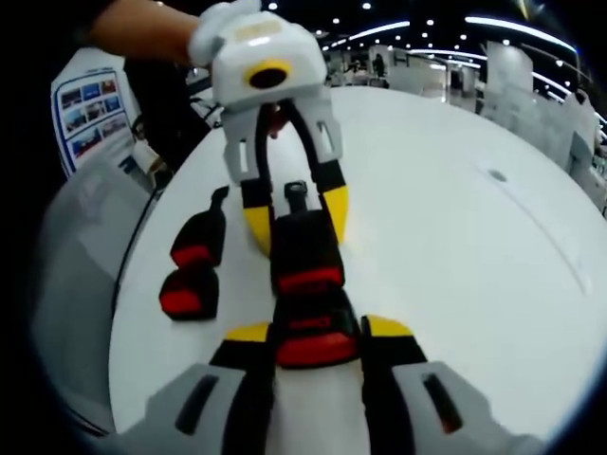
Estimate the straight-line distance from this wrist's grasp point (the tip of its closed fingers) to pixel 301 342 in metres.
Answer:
0.03

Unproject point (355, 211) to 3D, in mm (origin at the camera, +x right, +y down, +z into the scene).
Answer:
(48, -23, 207)

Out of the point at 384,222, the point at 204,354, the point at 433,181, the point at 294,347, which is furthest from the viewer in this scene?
the point at 433,181

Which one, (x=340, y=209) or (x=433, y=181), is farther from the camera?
(x=433, y=181)

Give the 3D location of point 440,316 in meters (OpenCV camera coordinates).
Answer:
(0.096, 0.061, 0.115)

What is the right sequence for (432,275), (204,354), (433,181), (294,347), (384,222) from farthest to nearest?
(433,181), (384,222), (432,275), (204,354), (294,347)

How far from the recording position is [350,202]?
219 millimetres

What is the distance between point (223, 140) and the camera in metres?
0.54

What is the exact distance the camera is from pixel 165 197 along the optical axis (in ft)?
1.09

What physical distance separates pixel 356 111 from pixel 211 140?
1.625 feet

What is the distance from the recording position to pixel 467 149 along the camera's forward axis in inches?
11.81

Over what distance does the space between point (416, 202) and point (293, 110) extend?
0.16 m

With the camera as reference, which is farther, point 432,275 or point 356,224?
point 356,224

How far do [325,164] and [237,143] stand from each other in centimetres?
7.2

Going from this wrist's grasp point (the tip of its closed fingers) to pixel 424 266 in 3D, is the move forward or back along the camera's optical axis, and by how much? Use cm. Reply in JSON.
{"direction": "forward", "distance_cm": 2.1}

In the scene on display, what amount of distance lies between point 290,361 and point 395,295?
0.293 feet

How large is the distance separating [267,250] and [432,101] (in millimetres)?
1087

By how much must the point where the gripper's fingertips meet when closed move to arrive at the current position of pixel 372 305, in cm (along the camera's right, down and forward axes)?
(4.1, -0.9, 0.8)

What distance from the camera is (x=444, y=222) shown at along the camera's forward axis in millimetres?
177

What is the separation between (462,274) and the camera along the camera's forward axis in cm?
13.3

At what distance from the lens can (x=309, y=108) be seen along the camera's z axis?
0.13m

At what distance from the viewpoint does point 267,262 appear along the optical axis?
177 mm

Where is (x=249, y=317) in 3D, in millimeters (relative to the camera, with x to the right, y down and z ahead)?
(-46, 65, 141)

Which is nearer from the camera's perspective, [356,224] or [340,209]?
[340,209]

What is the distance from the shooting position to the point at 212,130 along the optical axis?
2.453ft

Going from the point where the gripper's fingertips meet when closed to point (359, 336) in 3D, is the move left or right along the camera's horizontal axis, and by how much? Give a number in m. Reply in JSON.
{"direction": "right", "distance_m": 0.023}

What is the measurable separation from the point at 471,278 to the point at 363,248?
105 mm
